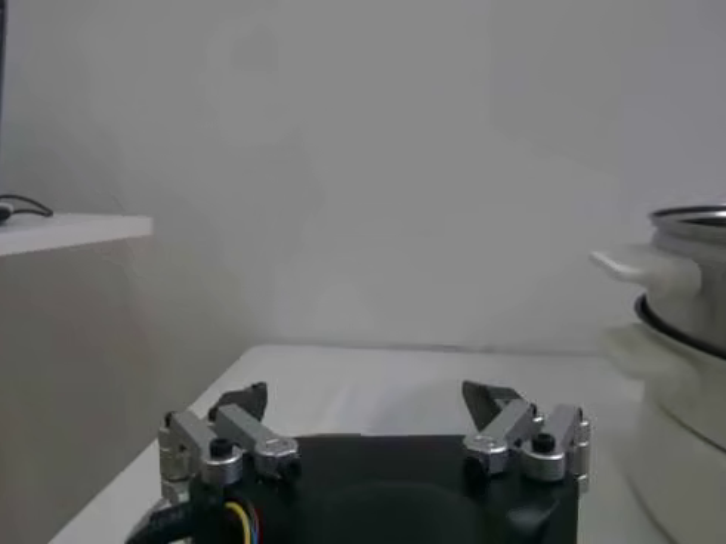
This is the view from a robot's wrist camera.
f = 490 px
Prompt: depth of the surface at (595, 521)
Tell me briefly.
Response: Depth: 0.364 m.

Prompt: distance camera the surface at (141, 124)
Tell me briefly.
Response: Approximately 0.735 m.

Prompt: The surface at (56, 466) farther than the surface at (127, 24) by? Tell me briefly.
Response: Close to 0.170 m.

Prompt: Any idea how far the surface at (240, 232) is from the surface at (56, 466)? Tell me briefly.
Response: Somewhere around 0.595 m.

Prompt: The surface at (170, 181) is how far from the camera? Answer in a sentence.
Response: Its depth is about 0.744 m.

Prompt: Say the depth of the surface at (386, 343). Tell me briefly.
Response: Depth: 0.733 m.

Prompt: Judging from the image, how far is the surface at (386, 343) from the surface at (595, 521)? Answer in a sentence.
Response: I'd say 0.401 m.

